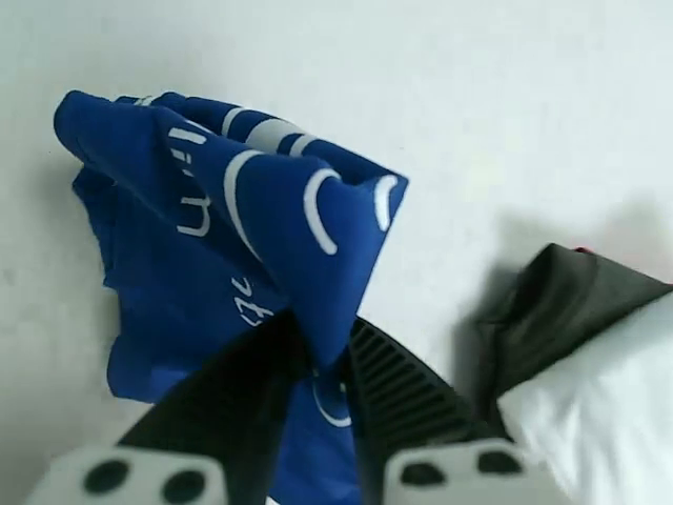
(1) How far does the camera sit from the spot at (108, 435) in m? Roughly is fine. Just the number.
Solution: 0.24
(2) Figure out whether the spot at (357, 137) or the spot at (566, 409) is nearer the camera.
Solution: spot at (566, 409)
(3) camera to the spot at (628, 262) distance pls
[m] Roughly is fine. Just the number.
Solution: 0.26
(4) please estimate depth for the spot at (466, 234)
[m] Roughly is fine. Just the number.
Solution: 0.25
(5) Depth of the spot at (411, 91) from the viewer in m? Roughly is fine. Just the number.
Solution: 0.24
(6) For this image, determine the depth of the spot at (2, 419). [m] Roughly is fine. Just the number.
Solution: 0.24
(7) How much distance lies between the spot at (566, 409) and the spot at (411, 91), point to point in m? Roughly is fine. Just the number.
Solution: 0.17
